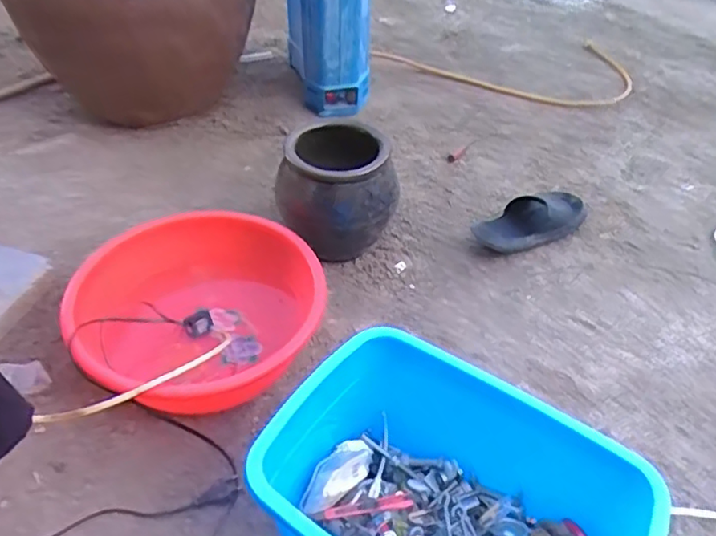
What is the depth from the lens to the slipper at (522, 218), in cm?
124.6
